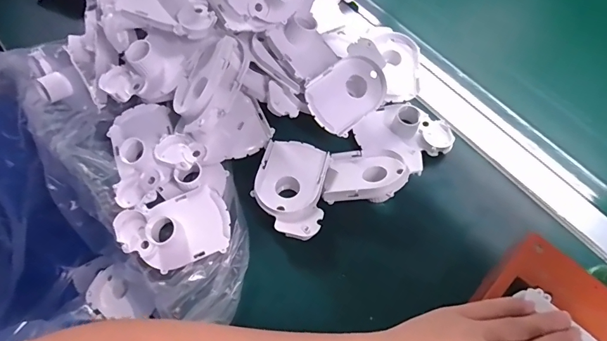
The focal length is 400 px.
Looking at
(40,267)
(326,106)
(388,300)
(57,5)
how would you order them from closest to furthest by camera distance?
1. (388,300)
2. (326,106)
3. (57,5)
4. (40,267)

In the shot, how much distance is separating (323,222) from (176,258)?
13.9 cm

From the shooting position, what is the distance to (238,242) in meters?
0.370

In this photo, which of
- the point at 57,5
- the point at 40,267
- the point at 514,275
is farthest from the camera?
the point at 40,267

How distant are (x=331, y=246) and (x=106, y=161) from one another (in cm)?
25.3

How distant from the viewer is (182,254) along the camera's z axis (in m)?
0.366

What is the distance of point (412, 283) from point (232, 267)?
16.3cm

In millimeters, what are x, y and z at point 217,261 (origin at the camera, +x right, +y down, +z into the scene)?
(-79, 83, 364)

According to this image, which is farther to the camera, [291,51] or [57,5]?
[57,5]

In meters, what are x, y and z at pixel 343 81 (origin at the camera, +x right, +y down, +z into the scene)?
(0.041, -0.092, 0.410)

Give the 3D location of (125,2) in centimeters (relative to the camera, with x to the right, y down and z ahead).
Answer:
(-17.6, -16.5, 39.2)

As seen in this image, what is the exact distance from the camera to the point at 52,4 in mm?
539

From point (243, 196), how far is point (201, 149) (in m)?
0.063

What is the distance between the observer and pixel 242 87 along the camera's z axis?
42.2cm

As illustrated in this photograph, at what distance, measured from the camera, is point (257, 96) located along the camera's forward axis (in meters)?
0.427

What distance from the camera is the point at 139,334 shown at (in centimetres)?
27.9

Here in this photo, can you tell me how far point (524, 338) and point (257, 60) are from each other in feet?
1.095

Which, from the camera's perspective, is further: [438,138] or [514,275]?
[438,138]

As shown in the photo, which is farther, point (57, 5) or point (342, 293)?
point (57, 5)

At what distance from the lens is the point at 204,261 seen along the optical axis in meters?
0.364

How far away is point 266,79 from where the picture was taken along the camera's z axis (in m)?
0.425

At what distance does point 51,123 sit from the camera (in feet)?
1.428

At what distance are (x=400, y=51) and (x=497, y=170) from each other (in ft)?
0.561
